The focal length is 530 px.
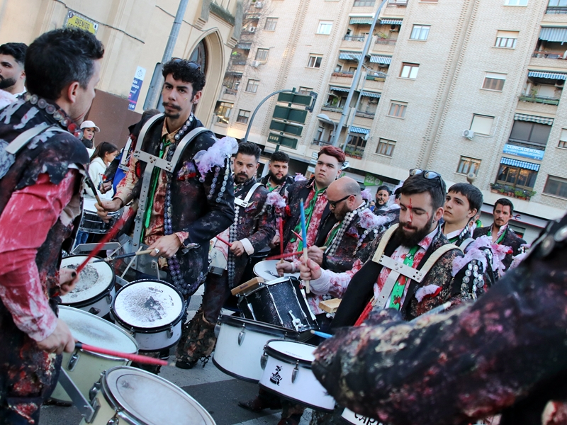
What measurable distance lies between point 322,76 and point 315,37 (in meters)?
3.65

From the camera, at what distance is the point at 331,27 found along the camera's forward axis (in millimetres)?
41159

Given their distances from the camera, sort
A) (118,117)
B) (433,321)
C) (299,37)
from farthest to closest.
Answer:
(299,37) → (118,117) → (433,321)

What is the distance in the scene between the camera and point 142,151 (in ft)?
12.2

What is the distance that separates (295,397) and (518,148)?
3143 cm

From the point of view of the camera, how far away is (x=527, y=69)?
31.4 meters

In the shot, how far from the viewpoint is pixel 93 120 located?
557 inches

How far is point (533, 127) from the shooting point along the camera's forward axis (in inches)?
1228

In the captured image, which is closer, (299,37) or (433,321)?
(433,321)

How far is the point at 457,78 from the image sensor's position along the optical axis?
3392cm

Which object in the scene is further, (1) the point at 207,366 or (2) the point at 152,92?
(2) the point at 152,92

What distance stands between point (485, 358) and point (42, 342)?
4.70 feet

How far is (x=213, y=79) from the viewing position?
69.9 ft

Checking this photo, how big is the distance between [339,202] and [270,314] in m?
1.50

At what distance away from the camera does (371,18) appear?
127 feet

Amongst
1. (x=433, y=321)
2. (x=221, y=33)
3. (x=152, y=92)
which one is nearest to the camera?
(x=433, y=321)

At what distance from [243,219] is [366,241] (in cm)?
147

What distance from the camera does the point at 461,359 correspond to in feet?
3.54

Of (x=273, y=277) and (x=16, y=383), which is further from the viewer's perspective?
(x=273, y=277)

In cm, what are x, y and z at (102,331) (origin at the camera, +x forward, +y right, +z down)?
(290, -100, 66)

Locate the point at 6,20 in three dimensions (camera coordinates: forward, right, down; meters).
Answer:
(11.47, -6.06, -4.19)

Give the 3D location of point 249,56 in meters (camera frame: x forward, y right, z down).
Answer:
(46.51, -2.97, -13.72)

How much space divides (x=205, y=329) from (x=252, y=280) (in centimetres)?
72
